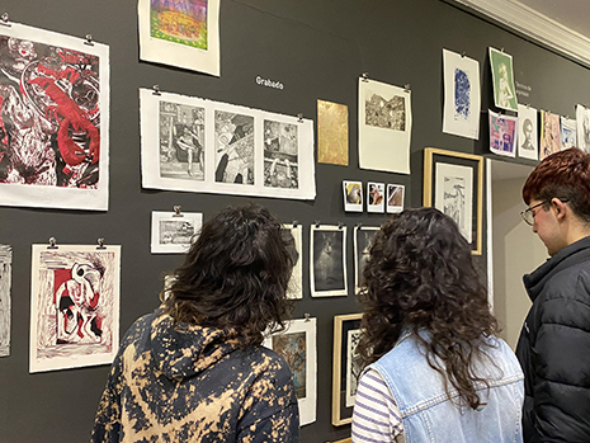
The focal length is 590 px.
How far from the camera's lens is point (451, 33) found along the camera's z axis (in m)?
3.04

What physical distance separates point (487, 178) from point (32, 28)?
7.62 feet

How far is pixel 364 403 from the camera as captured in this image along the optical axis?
1.09 meters

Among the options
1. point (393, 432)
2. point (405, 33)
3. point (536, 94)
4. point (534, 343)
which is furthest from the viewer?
point (536, 94)

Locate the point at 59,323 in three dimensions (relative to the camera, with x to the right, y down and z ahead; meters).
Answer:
(-0.68, 0.29, 1.73)

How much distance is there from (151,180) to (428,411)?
121 centimetres

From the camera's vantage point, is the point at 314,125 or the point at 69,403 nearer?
the point at 69,403

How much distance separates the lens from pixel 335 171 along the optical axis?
2460 millimetres

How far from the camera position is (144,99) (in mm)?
1930

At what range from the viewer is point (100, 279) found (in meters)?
1.82

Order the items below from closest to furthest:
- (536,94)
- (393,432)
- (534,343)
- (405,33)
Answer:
(393,432) < (534,343) < (405,33) < (536,94)

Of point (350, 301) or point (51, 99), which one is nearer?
point (51, 99)

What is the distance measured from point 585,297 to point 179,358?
37.1 inches

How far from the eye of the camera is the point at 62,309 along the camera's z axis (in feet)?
5.72

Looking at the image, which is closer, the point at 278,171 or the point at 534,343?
the point at 534,343

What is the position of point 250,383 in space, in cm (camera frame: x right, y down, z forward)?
(-8, 30, 110)

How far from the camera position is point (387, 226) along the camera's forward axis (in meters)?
1.22

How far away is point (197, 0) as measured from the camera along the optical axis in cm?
208

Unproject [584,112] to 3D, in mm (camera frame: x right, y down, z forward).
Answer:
(1984, -749, 3935)

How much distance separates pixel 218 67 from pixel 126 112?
0.40 metres

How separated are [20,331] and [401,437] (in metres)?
1.13

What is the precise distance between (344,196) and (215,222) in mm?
1320

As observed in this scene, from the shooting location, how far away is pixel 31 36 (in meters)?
1.73
